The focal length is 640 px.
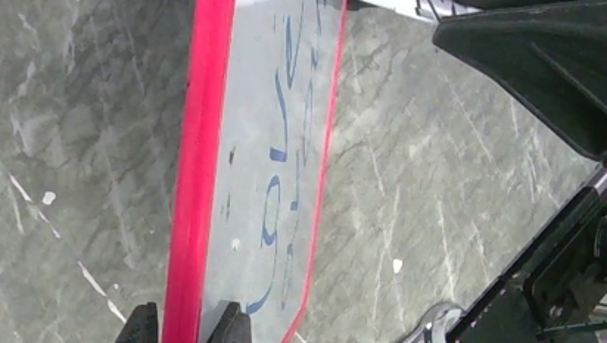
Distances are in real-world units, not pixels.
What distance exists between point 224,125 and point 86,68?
242 mm

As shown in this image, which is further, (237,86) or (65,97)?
(65,97)

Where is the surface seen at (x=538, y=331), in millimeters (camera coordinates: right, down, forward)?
(189, 132, 533)

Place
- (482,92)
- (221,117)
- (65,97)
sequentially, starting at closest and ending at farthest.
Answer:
(221,117)
(65,97)
(482,92)

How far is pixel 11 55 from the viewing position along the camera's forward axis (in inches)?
12.15

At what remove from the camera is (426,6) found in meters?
0.269

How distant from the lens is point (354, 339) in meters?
0.432

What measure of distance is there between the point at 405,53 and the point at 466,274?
0.555 feet

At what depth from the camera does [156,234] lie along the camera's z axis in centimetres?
35.2

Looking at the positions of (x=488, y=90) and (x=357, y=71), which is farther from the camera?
(x=488, y=90)

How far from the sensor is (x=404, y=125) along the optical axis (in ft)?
1.501

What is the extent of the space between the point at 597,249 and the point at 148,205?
15.36 inches

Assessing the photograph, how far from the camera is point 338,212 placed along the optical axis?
16.70 inches

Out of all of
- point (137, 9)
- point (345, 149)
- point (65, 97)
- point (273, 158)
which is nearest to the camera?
point (273, 158)

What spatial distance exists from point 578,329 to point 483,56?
0.355 meters

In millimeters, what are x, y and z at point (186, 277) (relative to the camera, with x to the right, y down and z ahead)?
(-20, 18, 106)

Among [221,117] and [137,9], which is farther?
[137,9]

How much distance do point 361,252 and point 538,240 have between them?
7.16 inches

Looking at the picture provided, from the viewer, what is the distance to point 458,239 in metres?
0.488

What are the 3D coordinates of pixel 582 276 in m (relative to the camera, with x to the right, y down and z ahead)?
(0.229, 0.088, 0.553)

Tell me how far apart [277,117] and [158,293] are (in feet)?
0.673

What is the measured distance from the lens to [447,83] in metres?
0.481

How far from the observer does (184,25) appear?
36.4 cm
